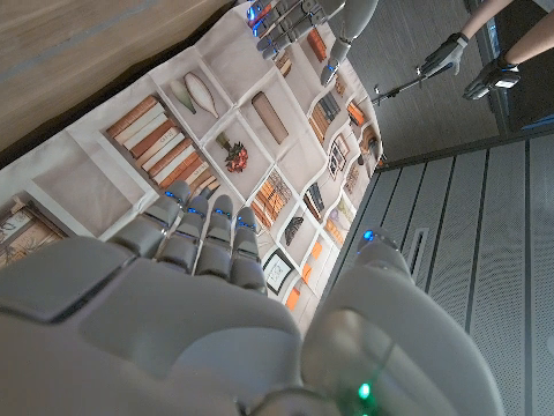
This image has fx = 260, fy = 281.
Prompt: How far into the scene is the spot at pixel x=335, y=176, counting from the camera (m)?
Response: 1.042 m

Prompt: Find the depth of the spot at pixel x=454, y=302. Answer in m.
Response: 1.361 m

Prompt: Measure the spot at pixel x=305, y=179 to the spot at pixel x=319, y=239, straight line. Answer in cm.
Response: 21.0 cm

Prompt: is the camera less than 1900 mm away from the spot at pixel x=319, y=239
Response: Yes

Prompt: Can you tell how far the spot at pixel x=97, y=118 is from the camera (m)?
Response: 0.509 m

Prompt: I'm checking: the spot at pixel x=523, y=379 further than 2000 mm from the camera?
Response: No

